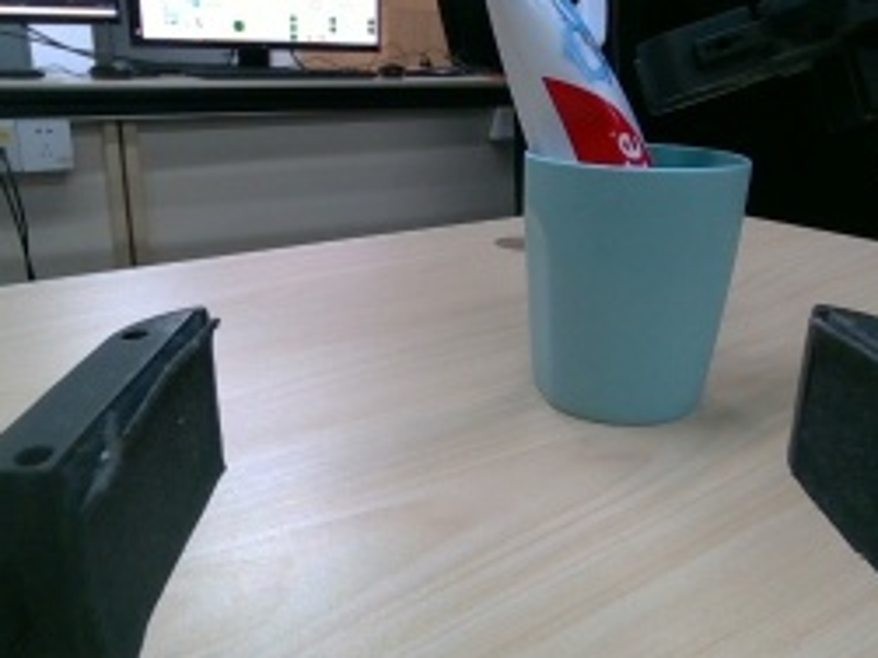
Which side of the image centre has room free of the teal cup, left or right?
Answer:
Left.
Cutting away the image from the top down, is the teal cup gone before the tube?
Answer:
No.
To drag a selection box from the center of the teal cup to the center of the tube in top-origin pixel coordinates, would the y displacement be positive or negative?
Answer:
Negative.
